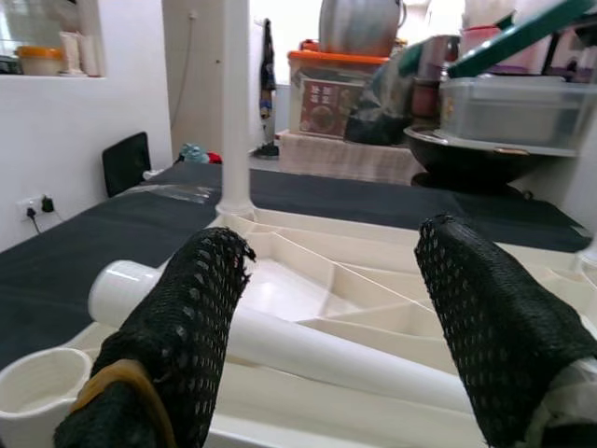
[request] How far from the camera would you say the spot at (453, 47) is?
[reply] I'd say 112.3 cm.
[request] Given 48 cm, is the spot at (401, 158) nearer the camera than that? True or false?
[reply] false
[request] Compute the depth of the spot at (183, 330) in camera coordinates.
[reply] That's 6.3 cm.
